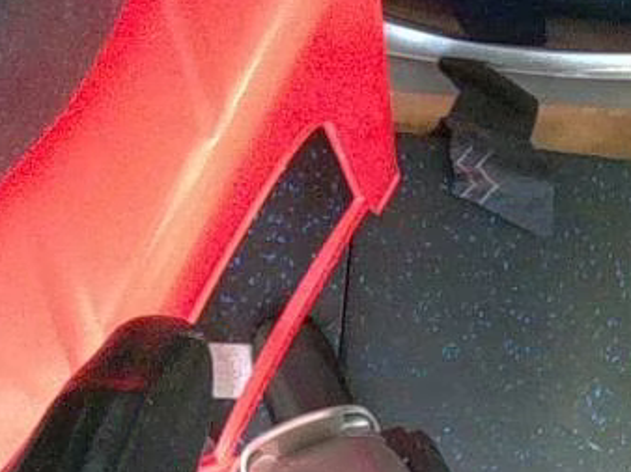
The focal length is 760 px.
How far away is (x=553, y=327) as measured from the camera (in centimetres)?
66.0

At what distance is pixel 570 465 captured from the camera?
0.660 meters

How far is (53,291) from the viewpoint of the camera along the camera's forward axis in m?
0.205

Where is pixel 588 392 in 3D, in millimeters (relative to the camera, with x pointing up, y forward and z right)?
(-141, 661, 245)

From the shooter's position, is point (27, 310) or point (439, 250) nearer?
point (27, 310)

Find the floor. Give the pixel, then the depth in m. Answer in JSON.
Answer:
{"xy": [559, 402], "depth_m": 0.660}

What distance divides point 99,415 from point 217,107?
0.158m

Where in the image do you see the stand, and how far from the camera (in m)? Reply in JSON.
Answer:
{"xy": [131, 215], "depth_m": 0.211}

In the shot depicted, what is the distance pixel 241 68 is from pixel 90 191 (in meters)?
0.055

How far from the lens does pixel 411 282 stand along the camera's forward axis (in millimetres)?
658

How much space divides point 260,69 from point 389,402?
479mm

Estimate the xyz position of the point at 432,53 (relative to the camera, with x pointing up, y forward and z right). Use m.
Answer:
(0.167, 0.702, 0.107)

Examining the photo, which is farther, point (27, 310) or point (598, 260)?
point (598, 260)

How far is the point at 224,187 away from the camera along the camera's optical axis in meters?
0.226

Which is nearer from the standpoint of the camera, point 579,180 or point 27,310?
point 27,310

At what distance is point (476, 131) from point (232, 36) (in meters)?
0.445

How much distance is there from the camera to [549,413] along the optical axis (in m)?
0.660

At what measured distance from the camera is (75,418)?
71mm

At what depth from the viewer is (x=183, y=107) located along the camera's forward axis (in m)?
0.217
